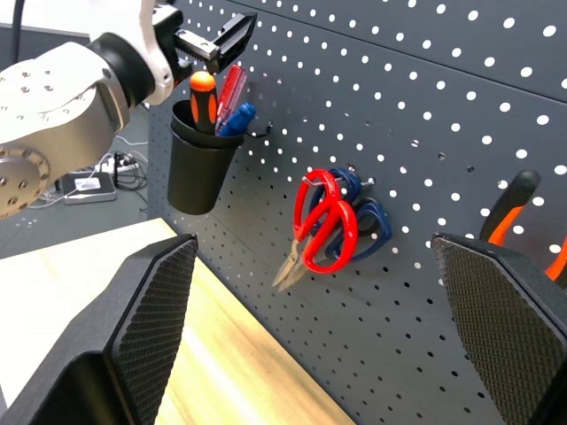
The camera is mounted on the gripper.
Query: Taking depth into account, what's the distance between the red-handled scissors at [337, 210] and the screwdriver at [201, 81]?
Result: 0.174 metres
Query: How wide is the screwdriver at [201, 81], for grasping purposes?
Result: 0.025 metres
Query: How long do you think the screwdriver at [201, 81] is?
Result: 0.064 metres
